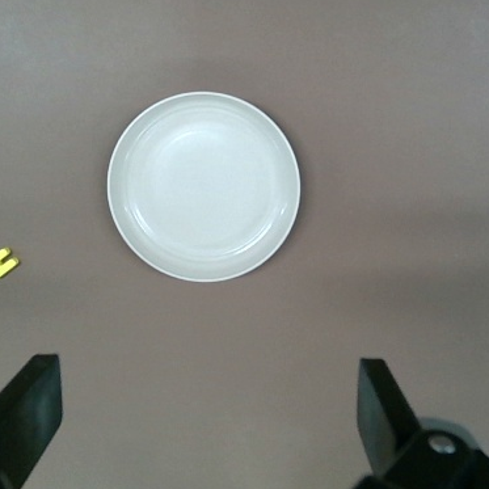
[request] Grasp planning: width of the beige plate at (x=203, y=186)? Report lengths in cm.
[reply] roughly 20.0 cm
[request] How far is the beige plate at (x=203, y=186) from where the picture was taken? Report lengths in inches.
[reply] roughly 21.4 in
